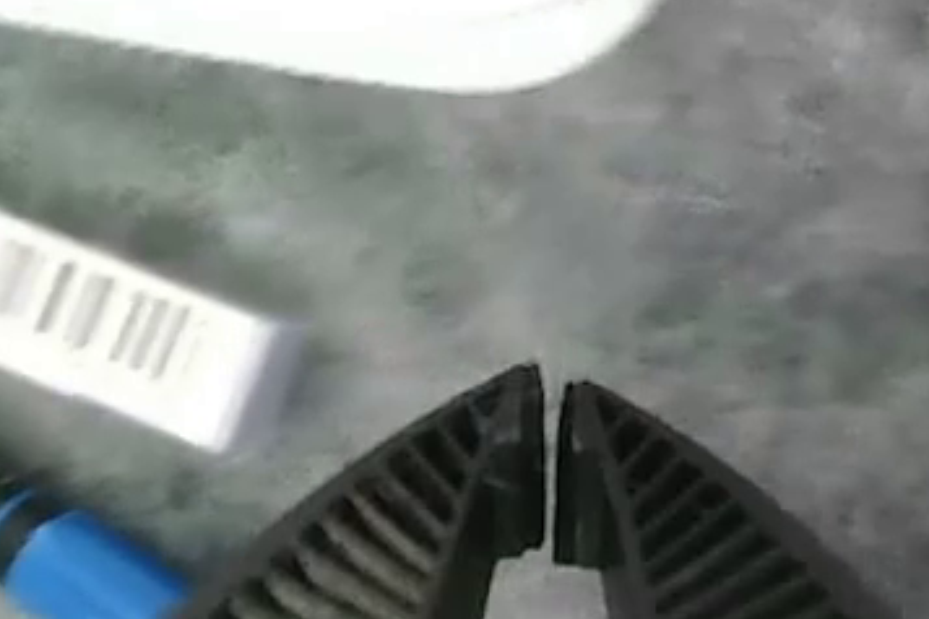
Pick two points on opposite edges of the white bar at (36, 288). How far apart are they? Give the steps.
Actual size ~ 1.7 cm
Opposite edges: (5, 370), (58, 234)
Apparent size = sqrt((58 - 5)**2 + (370 - 234)**2) = 146 px
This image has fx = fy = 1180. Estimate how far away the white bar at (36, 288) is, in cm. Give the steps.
Distance = focal length * actual size / apparent size = 1180 * 1.7 / 146 = 13.7 cm
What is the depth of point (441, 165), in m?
0.144
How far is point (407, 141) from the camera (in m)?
0.145
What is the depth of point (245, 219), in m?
0.147
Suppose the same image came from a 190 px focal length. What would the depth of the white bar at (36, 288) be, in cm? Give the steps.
Distance = focal length * actual size / apparent size = 190 * 1.7 / 146 = 2.2 cm
